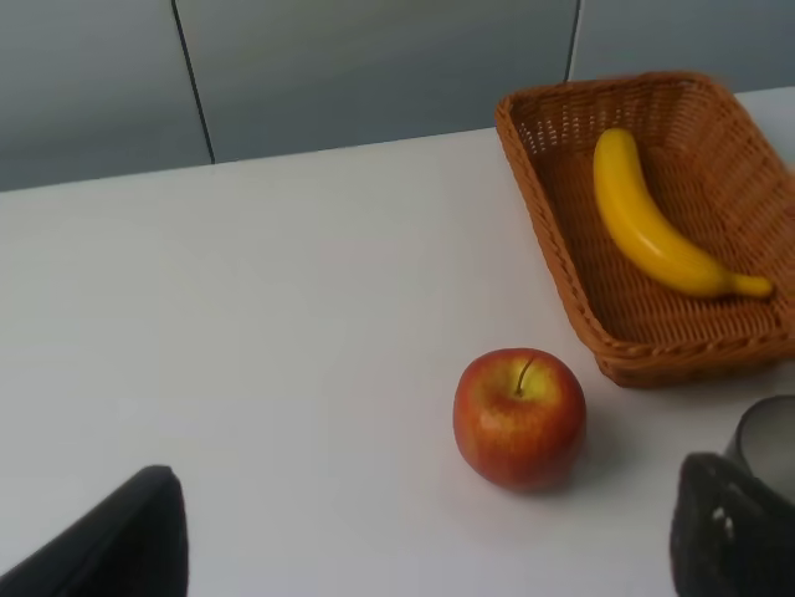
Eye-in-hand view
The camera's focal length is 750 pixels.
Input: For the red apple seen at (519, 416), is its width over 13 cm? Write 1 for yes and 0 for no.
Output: 0
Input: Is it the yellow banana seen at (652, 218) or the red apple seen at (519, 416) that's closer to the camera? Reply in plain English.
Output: Of the yellow banana seen at (652, 218) and the red apple seen at (519, 416), nearest the camera position is the red apple.
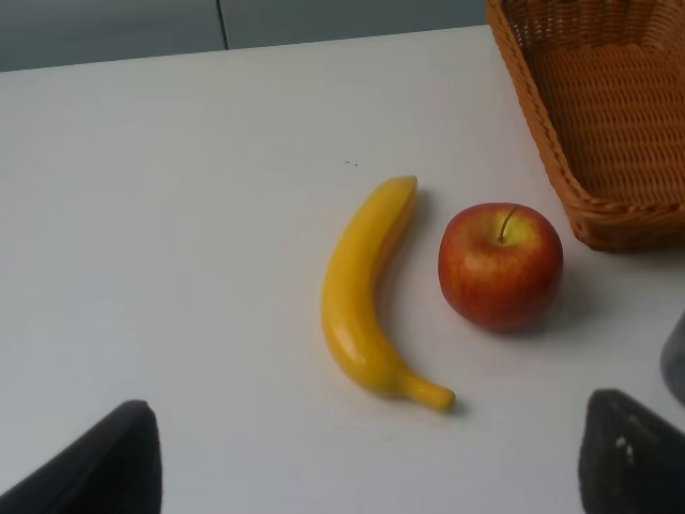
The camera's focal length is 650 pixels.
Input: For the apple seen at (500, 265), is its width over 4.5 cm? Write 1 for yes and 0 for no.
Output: 1
